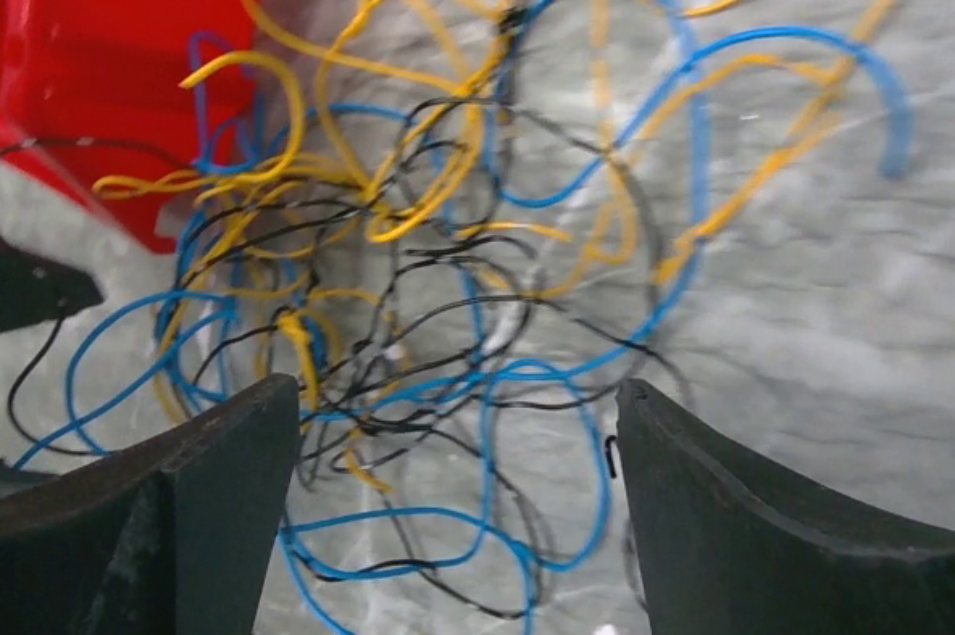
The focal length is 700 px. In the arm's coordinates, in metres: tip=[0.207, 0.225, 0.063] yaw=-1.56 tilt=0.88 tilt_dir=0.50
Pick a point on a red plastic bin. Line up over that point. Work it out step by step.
Red plastic bin: pixel (25, 20)
Spot straight below the gripper: (561, 348)
Gap right in the image ≈ -0.105 m
Gap up in the image ≈ 0.085 m
Image right, in the arm's axes = (cos(yaw), sin(yaw)) = (cos(-1.56), sin(-1.56)) = (0.011, -1.000)
Image up, in the arm's axes = (-sin(yaw), cos(yaw)) = (1.000, 0.011)
Move = gap right × image right + gap up × image up = -0.105 × (0.011, -1.000) + 0.085 × (1.000, 0.011) = (0.084, 0.106) m
Target = tip + move = (0.207, 0.225) + (0.084, 0.106) = (0.291, 0.331) m
Distance to move = √(0.084² + 0.106²) = 0.135 m
Already lined up (within 0.02 m)? 0.135 ≥ 0.02, so no
